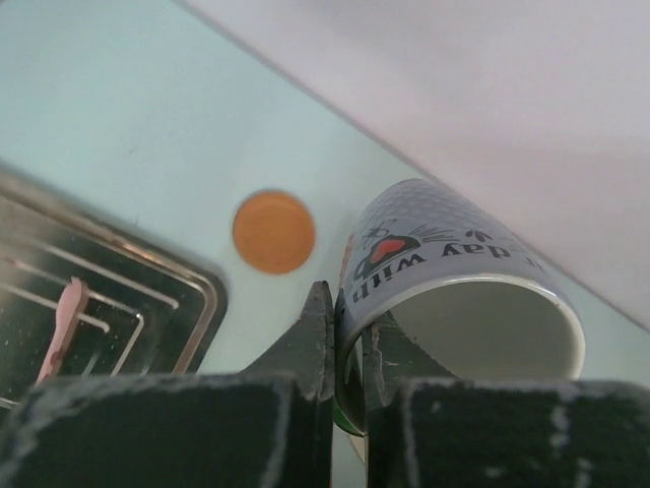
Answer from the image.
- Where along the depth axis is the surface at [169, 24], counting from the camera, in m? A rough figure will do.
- 0.49 meters.
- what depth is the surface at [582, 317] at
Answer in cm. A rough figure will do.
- 63 centimeters.
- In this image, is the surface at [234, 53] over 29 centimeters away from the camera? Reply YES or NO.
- YES.
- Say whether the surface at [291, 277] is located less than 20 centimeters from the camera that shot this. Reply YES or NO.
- NO.
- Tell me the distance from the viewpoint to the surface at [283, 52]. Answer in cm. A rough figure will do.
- 50 centimeters.
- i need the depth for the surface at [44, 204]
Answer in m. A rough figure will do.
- 0.42 meters.
